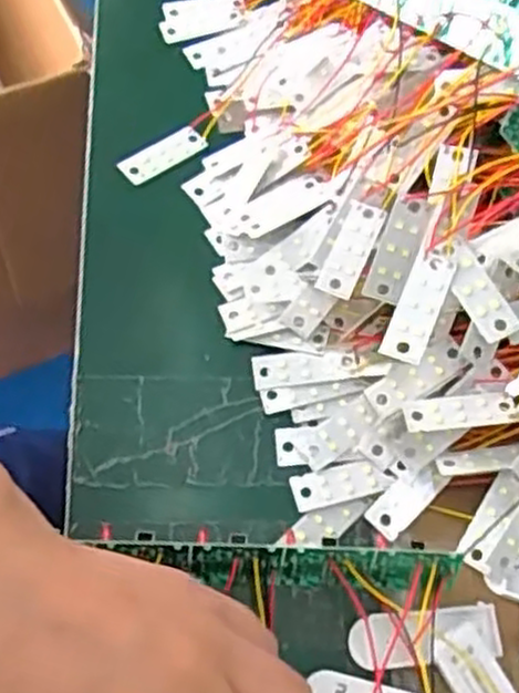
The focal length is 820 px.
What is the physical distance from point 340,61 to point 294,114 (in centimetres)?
3.7

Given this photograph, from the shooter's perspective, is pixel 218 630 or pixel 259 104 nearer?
pixel 218 630

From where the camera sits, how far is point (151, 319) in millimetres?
384

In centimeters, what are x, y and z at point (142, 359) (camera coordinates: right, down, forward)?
(-5.2, 0.6, 37.2)

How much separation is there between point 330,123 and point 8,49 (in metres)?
1.059

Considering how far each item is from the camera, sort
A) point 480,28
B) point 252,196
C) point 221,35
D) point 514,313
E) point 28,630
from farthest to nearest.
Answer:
point 221,35 → point 252,196 → point 480,28 → point 514,313 → point 28,630

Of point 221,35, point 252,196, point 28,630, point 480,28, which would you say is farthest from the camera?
point 221,35

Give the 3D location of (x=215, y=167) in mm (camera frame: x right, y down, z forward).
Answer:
(-22, -92, 424)

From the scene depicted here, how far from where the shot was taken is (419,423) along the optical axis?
13.09 inches

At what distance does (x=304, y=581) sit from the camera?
1.070 ft

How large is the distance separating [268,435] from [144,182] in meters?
0.151

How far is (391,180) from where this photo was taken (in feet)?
1.207

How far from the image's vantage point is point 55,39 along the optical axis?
1.219 m

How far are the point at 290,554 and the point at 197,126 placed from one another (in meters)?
0.234

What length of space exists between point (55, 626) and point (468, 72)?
279 mm

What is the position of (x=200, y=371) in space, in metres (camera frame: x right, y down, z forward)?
(-0.026, 0.011, 0.372)

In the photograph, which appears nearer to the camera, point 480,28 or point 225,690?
point 225,690

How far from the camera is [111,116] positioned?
16.94 inches

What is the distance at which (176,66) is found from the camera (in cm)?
46.4

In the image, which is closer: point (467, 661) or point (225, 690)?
point (225, 690)

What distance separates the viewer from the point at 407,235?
1.096ft

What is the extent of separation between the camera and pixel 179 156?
429 mm

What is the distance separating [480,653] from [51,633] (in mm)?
164
